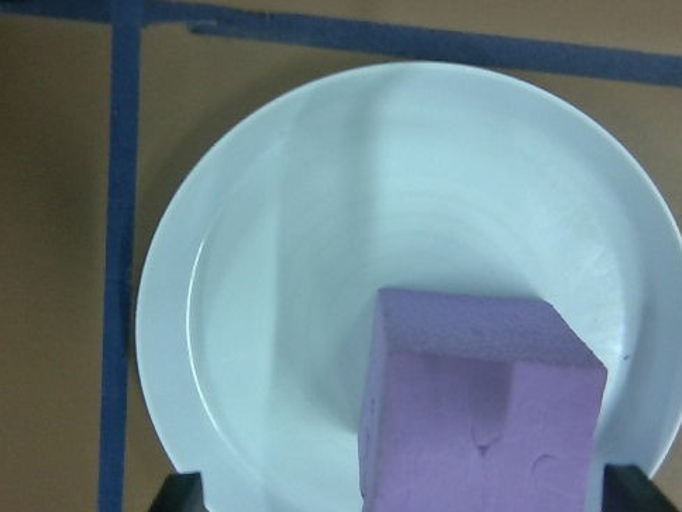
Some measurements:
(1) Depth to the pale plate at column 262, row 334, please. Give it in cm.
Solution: 23.4
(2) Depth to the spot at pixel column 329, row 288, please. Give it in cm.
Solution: 23.0
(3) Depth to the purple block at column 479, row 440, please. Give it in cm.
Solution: 17.3
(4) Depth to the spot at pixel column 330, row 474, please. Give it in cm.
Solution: 24.5
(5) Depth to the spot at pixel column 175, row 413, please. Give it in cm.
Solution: 23.4
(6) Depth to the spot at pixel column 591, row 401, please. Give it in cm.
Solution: 17.0
